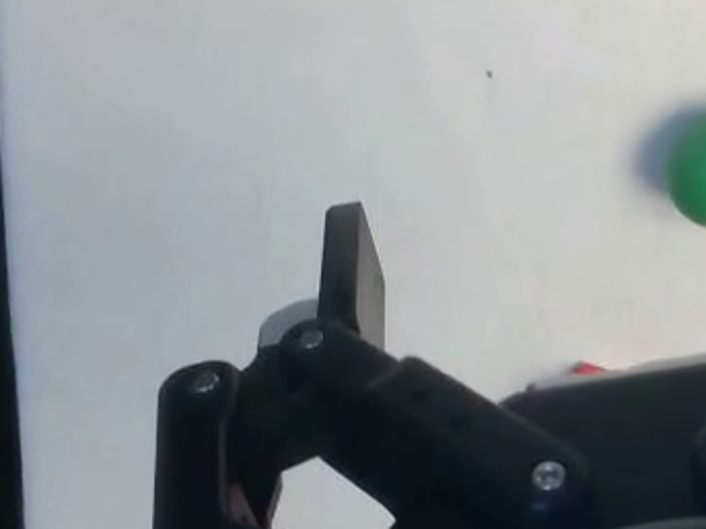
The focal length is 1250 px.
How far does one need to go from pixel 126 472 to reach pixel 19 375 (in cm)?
7.0

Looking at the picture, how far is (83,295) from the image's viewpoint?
1.804ft

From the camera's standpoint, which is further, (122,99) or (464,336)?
(464,336)

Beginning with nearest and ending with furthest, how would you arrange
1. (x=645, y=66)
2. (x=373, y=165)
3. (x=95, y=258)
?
(x=645, y=66) → (x=373, y=165) → (x=95, y=258)

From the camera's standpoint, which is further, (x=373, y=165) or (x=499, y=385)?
(x=499, y=385)

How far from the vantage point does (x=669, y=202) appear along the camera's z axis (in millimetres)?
499

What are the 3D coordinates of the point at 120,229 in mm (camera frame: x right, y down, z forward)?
(-96, -14, 530)

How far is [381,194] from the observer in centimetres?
50.9

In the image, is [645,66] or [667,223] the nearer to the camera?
[645,66]

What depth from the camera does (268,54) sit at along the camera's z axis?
482 mm

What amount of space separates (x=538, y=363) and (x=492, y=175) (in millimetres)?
96

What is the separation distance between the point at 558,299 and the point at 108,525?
0.846ft

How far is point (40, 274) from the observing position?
547mm

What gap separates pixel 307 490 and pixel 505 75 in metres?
0.23

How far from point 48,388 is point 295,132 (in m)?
0.18

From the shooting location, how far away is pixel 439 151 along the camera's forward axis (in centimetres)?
49.6

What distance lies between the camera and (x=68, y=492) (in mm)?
615

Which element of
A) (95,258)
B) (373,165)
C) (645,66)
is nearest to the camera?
(645,66)

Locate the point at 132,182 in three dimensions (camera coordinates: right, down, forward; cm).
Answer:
(-8.8, -3.3, 51.7)

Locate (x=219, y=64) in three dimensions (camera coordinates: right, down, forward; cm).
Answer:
(-5.0, -7.5, 48.6)

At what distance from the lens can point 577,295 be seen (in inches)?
20.73

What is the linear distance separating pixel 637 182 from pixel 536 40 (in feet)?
0.24

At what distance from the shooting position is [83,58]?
0.49 m
